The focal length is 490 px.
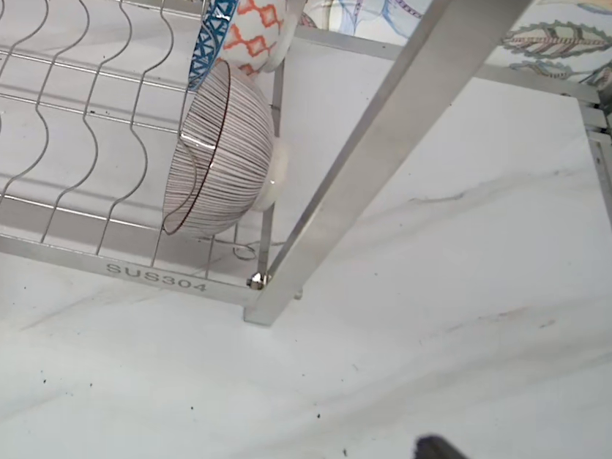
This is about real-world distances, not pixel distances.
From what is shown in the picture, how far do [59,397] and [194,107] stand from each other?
0.212 metres

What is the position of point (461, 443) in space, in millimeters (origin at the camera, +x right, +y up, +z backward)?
(94, -131, -383)

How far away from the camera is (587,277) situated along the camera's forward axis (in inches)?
18.65

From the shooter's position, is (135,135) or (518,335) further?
(518,335)

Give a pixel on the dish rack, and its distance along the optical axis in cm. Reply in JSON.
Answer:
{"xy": [150, 273], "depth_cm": 29.6}

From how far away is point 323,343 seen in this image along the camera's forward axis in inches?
14.92

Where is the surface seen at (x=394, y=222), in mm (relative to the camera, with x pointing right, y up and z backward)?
(65, 7, -442)

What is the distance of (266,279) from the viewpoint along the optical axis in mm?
308

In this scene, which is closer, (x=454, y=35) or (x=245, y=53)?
(x=454, y=35)

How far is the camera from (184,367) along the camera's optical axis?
0.339 m

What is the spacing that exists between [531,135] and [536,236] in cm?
10.3

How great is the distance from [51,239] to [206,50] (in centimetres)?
20.2

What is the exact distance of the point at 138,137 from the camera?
1.283 feet

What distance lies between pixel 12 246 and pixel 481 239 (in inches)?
14.46

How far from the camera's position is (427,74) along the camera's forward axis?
6.55 inches

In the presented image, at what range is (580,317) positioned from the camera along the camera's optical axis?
0.455 m

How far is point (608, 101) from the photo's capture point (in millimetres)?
608
